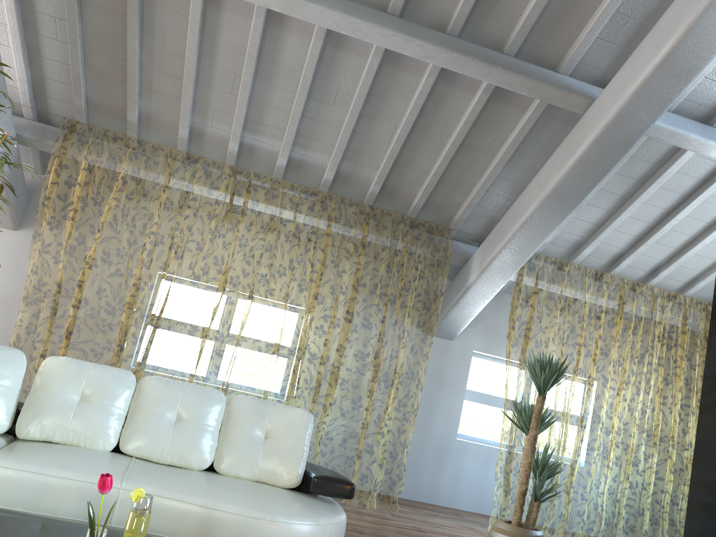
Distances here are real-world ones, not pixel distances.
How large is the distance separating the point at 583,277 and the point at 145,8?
393 inches

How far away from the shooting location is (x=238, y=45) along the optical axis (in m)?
4.54

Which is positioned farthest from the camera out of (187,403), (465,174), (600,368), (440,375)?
(600,368)

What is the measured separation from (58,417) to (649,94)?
12.5 ft

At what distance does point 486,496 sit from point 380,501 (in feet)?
14.7

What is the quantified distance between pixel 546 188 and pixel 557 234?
4.38ft

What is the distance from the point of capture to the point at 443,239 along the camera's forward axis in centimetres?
1164

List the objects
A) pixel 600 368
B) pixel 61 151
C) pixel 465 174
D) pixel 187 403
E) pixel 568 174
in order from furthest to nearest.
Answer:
1. pixel 61 151
2. pixel 600 368
3. pixel 465 174
4. pixel 568 174
5. pixel 187 403

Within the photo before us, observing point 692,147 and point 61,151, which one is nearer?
point 692,147

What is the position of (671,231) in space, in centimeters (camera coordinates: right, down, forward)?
(286, -34, 566)

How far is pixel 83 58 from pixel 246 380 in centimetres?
690

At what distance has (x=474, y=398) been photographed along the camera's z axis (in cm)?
663

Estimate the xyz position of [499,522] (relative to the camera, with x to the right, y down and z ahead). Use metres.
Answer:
(1.02, 1.83, 4.48)

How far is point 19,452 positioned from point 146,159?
30.6 ft

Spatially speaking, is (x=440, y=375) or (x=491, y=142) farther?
(x=440, y=375)

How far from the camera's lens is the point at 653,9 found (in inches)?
158

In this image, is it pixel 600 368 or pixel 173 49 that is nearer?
pixel 173 49

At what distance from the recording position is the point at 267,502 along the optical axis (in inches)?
112

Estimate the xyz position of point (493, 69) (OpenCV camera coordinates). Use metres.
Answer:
(0.92, -1.34, 4.19)

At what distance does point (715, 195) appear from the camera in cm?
526

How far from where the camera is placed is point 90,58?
188 inches

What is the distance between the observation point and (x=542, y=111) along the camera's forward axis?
15.6ft

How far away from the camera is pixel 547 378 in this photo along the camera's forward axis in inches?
177
